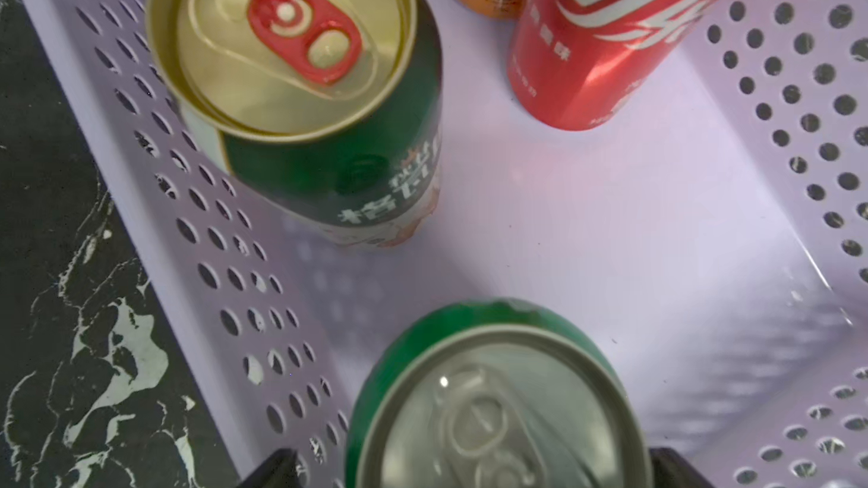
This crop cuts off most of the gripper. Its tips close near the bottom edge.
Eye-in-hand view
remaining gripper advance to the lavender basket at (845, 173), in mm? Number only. 112
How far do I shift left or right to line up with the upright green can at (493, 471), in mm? right: 3
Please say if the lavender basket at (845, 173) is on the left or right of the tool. right
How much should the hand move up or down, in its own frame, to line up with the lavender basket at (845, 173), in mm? up: 33
